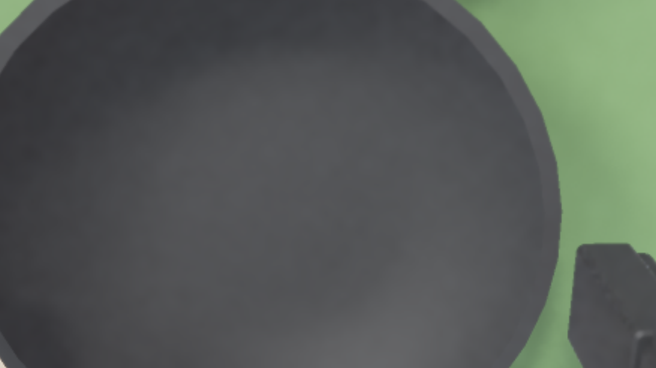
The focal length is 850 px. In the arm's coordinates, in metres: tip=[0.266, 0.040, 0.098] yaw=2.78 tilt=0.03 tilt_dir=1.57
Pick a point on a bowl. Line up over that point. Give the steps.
Bowl: pixel (253, 213)
Going straight down, the gripper lands at: (284, 218)
Gap right in the image ≈ -0.006 m
Gap up in the image ≈ 0.001 m
Image right, in the arm's axes = (cos(yaw), sin(yaw)) = (cos(2.78), sin(2.78)) = (-0.935, 0.354)
Image up, in the arm's axes = (-sin(yaw), cos(yaw)) = (-0.354, -0.935)
Move = gap right * image right + gap up * image up = -0.006 * (-0.935, 0.354) + 0.001 * (-0.354, -0.935) = (0.005, -0.003) m
Target = tip + move = (0.266, 0.040) + (0.005, -0.003) = (0.271, 0.037) m
Distance to move = sqrt(0.005^2 + (-0.003)^2) = 0.006 m
Lined up to begin with (within 0.02 m)? 0.006 < 0.02, so yes
